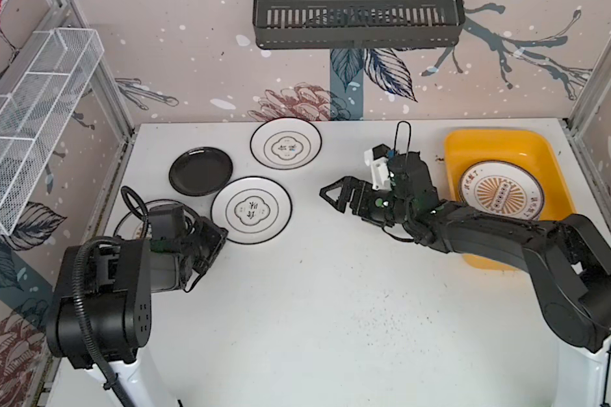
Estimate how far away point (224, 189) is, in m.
1.070
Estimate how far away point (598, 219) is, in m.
1.052
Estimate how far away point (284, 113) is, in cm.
124.5
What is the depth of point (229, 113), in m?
1.246
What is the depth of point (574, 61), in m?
1.129
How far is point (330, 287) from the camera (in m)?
0.951
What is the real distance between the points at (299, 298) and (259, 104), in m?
0.531
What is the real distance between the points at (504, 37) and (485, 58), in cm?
6.1
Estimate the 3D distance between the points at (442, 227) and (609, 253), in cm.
22.1
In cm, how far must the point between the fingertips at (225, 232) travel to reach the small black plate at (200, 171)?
19.2
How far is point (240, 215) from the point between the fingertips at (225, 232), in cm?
5.2
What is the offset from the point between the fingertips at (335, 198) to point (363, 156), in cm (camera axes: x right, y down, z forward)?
5.4, -8.3, -3.4
